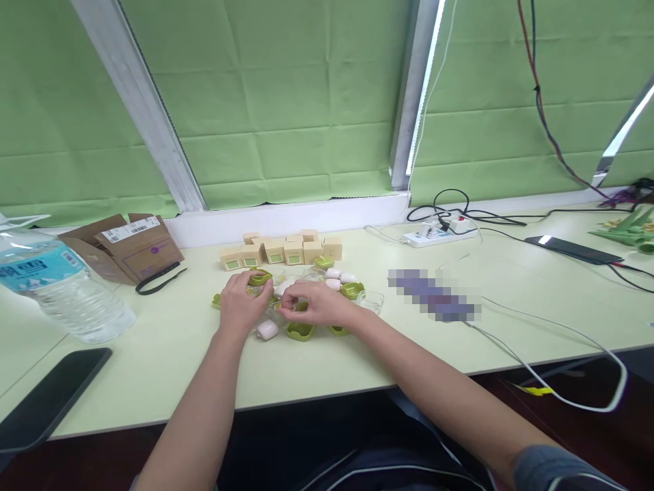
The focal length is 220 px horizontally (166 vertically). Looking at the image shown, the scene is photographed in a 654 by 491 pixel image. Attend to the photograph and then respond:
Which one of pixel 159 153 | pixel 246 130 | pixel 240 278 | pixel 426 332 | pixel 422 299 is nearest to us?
pixel 240 278

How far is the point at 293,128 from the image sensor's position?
2.242ft

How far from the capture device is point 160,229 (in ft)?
1.819

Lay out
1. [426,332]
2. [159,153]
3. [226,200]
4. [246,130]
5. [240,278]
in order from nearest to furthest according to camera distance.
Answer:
[240,278] → [426,332] → [159,153] → [246,130] → [226,200]

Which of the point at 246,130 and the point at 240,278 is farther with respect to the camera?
the point at 246,130

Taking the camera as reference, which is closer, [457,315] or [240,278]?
[240,278]

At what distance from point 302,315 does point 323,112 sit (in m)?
0.761

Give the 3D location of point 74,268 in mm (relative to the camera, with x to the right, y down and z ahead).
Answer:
(-396, 49, 294)

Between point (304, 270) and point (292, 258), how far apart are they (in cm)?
8.0

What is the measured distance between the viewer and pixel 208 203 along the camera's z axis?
0.752 m

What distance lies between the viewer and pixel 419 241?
0.694 metres

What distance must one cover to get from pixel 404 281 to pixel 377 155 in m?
0.619

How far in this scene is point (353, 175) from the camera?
0.838m

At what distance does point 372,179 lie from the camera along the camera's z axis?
85.6 cm

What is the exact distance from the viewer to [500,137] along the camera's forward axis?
2.501 feet

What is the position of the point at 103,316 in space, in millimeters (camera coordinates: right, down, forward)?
(-398, 169, 343)

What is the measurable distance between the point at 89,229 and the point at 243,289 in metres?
0.536

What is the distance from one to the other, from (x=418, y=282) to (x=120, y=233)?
716 mm

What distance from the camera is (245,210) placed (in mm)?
713

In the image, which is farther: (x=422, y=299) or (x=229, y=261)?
(x=229, y=261)

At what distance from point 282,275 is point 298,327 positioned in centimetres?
16.2

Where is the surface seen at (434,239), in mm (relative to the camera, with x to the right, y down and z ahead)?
(320, -24, 708)

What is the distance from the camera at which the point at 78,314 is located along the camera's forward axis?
322 millimetres
